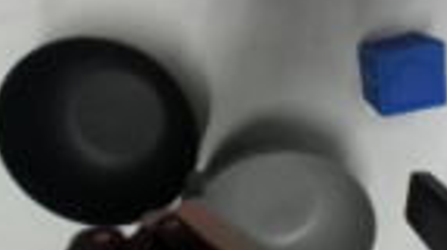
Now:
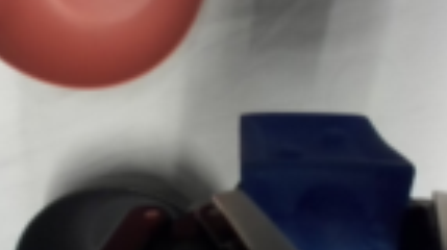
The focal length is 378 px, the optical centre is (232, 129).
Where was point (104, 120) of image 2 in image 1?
out of view
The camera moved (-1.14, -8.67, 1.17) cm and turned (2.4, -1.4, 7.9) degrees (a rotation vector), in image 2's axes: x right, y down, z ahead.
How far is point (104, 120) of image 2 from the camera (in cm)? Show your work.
Match in image 1: out of view, so can't triangulate
Depth ≈ 32.8 cm
